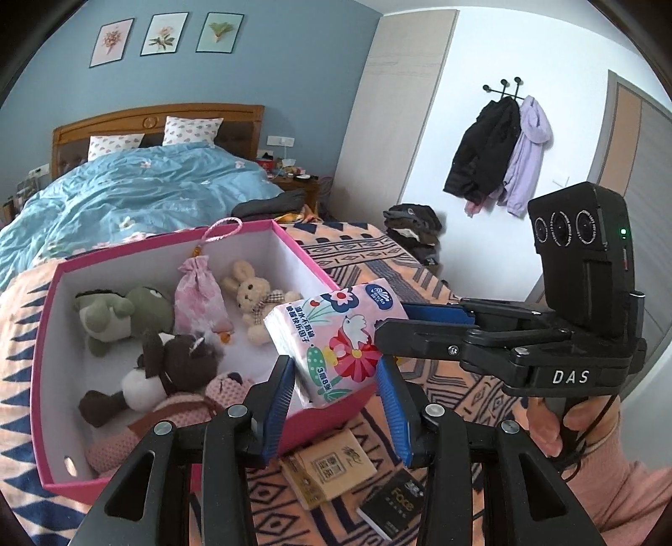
**In this picture, how far from the camera is the tan tissue pack at (332, 466)? (Unit: mm)**
190

**In this picture, how far from the camera is the brown plush at (168, 370)? (Unit: mm)**
187

**In this picture, how far from the camera is the beige bunny at (252, 298)? (Unit: mm)**
300

**In this picture, how far from the camera is the spot at pixel (523, 268)? (Unit: mm)**
1194

**In this picture, how far from the camera is the spot at pixel (161, 354)? (Unit: mm)**
184

**In this picture, how far from the camera is the pink pouch at (198, 294)? (Unit: mm)**
271

**Between the pink floral tissue pack at (336, 336) and the green plush at (118, 315), which is nearer the lens?**
pink floral tissue pack

